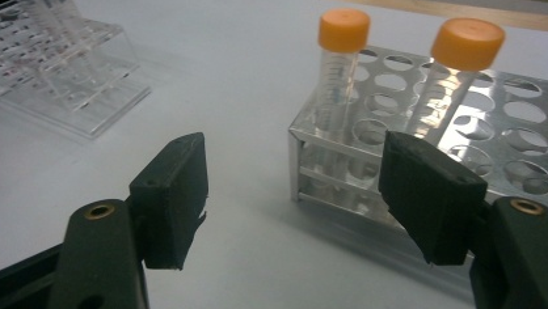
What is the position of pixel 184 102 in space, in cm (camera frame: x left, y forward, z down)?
(9.1, 29.0, -5.3)

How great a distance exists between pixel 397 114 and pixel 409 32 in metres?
0.261

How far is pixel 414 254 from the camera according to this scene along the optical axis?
0.590ft

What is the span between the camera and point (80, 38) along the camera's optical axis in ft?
0.807

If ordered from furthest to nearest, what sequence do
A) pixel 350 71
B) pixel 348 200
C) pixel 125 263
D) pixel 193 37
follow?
pixel 193 37
pixel 348 200
pixel 350 71
pixel 125 263

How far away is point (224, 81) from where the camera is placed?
1.014 feet

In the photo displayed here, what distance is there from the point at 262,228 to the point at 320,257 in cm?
4.3

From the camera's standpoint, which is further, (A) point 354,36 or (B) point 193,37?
(B) point 193,37

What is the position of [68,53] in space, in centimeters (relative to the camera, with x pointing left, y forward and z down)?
(16.3, 22.4, -8.1)

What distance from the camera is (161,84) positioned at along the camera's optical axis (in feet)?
1.028

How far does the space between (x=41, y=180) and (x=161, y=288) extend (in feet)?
0.497

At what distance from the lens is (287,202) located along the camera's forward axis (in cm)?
20.9

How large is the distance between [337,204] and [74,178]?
213mm

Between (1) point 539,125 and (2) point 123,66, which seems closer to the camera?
(1) point 539,125

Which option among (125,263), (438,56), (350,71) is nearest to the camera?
(125,263)

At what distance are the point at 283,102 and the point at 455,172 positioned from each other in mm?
219

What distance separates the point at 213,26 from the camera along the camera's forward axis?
39.4 cm

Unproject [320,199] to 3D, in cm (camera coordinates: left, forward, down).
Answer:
(-3.1, 19.3, 3.1)

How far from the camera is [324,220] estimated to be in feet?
0.651

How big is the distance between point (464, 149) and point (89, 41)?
0.922 feet

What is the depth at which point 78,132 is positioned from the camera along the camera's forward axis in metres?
0.270

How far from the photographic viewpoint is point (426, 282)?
0.555 ft

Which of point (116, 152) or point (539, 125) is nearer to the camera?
point (539, 125)
